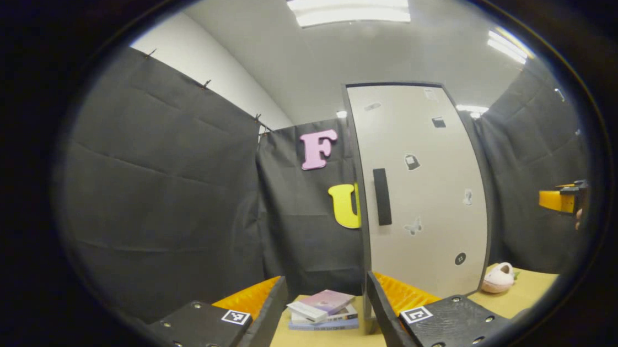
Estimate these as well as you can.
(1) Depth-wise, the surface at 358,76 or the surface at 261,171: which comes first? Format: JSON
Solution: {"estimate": "surface at 261,171"}
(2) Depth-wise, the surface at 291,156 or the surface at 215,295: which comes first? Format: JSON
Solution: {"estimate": "surface at 215,295"}
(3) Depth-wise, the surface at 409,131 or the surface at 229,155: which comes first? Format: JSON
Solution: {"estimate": "surface at 409,131"}
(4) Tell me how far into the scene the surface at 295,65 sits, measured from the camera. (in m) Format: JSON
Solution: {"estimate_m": 2.38}
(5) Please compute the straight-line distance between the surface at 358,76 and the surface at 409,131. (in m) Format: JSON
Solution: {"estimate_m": 2.80}
